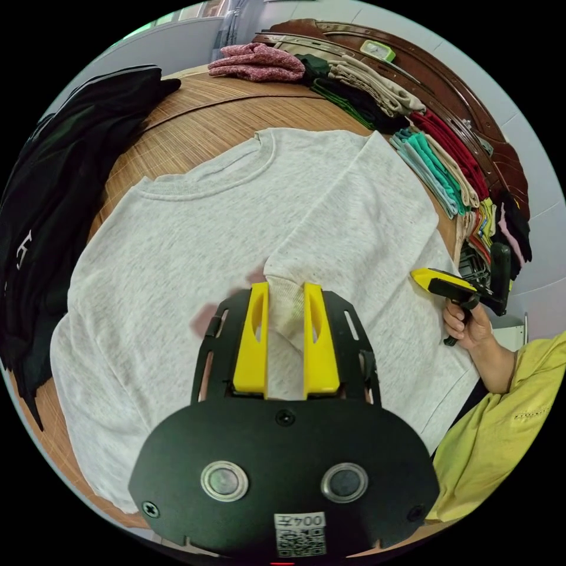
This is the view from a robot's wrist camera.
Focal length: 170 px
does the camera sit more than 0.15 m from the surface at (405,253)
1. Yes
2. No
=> 1.
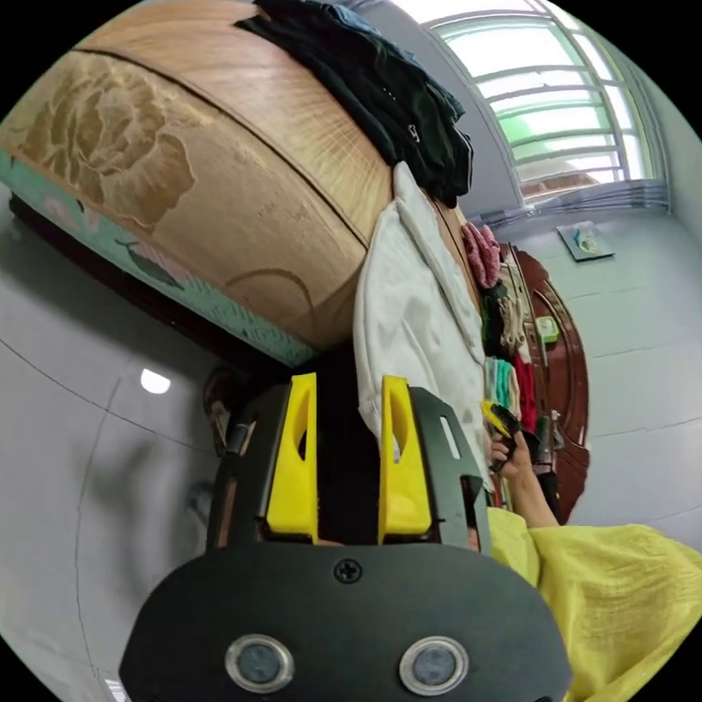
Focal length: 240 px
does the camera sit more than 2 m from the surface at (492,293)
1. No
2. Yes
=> 1.
